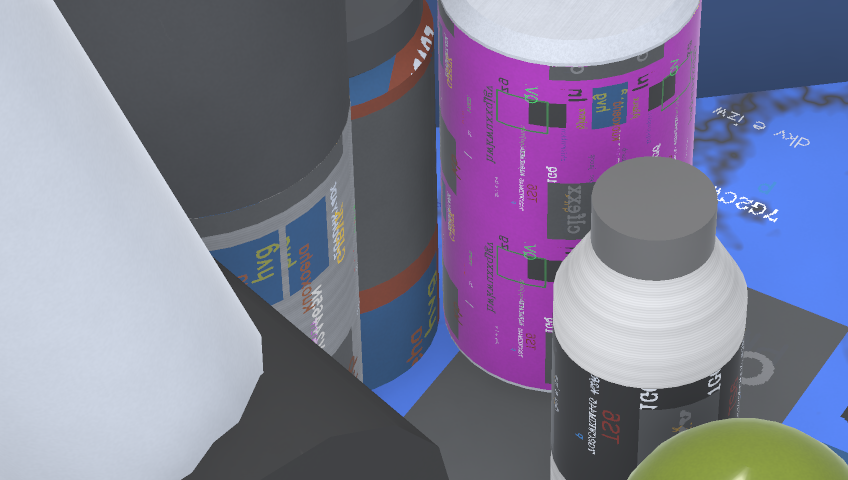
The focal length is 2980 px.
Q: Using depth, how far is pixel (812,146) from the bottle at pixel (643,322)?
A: 7 inches
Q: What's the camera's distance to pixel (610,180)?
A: 28 inches
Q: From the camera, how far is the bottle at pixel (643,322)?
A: 28 inches
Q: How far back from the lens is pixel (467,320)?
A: 31 inches
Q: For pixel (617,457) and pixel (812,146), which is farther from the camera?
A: pixel (812,146)
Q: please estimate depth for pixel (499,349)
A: 31 inches
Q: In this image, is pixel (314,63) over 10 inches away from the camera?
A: yes
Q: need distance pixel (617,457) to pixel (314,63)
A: 6 inches
